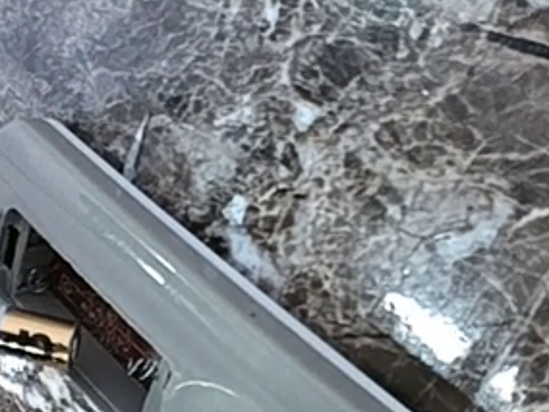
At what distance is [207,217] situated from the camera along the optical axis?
136mm

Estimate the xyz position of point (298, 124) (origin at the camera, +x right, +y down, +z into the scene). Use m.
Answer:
(0.004, -0.015, 0.121)

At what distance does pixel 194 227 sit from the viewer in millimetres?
139

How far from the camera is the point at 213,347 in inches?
4.51

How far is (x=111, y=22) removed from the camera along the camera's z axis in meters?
0.147

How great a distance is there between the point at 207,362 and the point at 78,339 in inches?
1.19

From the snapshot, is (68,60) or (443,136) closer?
(443,136)

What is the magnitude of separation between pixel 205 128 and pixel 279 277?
0.034 m

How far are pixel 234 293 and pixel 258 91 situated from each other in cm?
3.8

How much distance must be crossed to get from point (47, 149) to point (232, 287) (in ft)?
0.185

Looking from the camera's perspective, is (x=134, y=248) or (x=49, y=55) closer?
(x=134, y=248)

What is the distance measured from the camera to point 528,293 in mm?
100

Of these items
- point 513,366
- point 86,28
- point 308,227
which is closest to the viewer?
point 513,366

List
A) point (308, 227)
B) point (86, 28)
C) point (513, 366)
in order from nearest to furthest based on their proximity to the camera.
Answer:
point (513, 366), point (308, 227), point (86, 28)

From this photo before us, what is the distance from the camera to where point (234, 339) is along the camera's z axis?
113 mm

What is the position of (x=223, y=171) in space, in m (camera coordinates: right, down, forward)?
(-0.010, -0.007, 0.132)

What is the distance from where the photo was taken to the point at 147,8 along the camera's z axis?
0.459ft

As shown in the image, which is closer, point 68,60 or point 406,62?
point 406,62

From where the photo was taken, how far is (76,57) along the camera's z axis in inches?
6.11

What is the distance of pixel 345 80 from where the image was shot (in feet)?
0.376

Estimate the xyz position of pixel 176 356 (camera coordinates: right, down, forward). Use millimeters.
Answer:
(-18, 27, 118)

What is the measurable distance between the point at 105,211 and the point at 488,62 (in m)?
0.078
